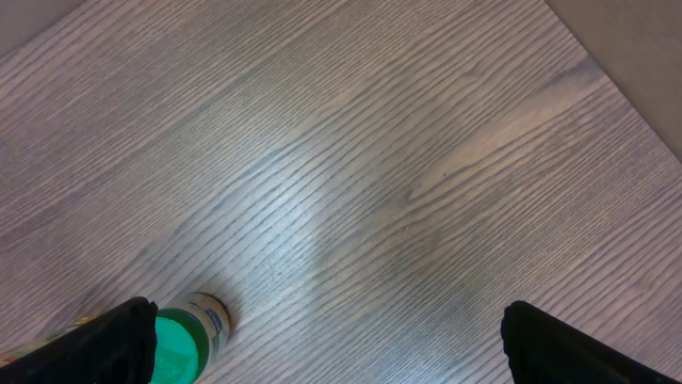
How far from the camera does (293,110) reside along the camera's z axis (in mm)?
364

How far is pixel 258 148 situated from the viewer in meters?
0.36

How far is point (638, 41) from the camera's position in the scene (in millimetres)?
355

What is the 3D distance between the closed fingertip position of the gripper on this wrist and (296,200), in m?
0.27

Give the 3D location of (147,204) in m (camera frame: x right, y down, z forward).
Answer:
(-0.196, 0.014, 0.354)

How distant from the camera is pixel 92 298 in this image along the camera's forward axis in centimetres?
34.6

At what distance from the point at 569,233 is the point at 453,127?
165 millimetres

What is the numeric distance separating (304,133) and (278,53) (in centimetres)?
9.1

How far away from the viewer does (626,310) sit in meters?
0.36

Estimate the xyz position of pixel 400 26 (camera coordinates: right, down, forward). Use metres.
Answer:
(0.067, -0.178, 0.373)

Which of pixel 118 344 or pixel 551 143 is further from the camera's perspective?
pixel 551 143

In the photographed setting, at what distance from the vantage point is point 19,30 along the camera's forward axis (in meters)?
0.35

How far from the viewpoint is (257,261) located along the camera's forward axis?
352mm

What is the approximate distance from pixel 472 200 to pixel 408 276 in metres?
0.10

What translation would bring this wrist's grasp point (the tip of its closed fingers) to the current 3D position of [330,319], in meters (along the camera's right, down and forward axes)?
(-0.007, 0.095, 0.254)

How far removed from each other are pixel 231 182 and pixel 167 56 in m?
0.15

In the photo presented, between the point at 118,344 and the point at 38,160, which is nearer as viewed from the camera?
the point at 118,344

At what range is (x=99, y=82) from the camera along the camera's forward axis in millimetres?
362

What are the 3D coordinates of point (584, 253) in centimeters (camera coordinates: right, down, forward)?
(25.9, 6.6, 35.9)

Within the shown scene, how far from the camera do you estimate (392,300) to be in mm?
352

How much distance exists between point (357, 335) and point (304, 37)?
0.32 m

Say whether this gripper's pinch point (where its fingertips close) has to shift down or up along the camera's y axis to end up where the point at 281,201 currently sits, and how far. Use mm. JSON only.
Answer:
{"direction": "up", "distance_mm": 24}

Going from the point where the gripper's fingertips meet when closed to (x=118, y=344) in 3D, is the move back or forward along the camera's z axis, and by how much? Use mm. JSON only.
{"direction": "back", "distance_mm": 20}

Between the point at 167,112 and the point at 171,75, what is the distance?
0.04 meters

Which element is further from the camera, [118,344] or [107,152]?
[107,152]
